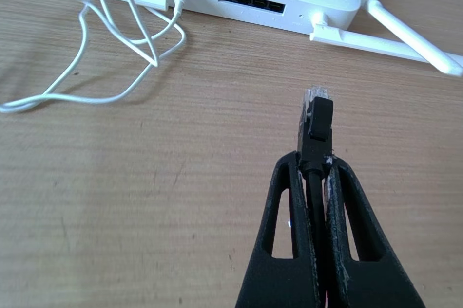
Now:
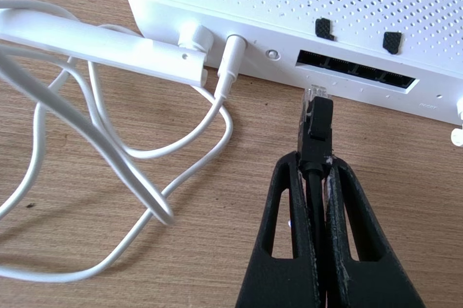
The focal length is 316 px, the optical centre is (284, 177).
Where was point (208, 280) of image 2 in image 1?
[179, 108]
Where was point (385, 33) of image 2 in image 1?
out of view
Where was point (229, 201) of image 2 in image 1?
[187, 73]
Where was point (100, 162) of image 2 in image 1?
[112, 53]
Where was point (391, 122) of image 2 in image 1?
[279, 35]
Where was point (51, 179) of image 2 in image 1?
[85, 61]
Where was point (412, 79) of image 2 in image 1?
[283, 5]
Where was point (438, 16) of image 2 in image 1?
out of view
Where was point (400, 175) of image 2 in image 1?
[284, 61]
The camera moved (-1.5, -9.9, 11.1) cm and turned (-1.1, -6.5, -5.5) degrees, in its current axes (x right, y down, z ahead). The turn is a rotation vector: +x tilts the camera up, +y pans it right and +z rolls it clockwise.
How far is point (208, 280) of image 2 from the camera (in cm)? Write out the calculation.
In image 1: (179, 108)
Lens distortion: small
Corrected for the turn = (179, 108) rotated by (1.1, 6.5, 5.5) degrees = (224, 96)
Shift in y = 96 - 280 = -184 px
Pixels from centre = 96 - 177 = -81 px
Depth = (focal length * move down - pixels from centre * move ahead) / shift = (316 * (-9.9) - (-81) * 11.1) / (-184) = (-3128.4 - (-899.1)) / (-184) = -2229.3 / (-184) = 12.1 cm
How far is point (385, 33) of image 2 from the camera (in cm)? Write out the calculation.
In image 1: out of view, so can't triangulate
Depth ≈ 12.8 cm
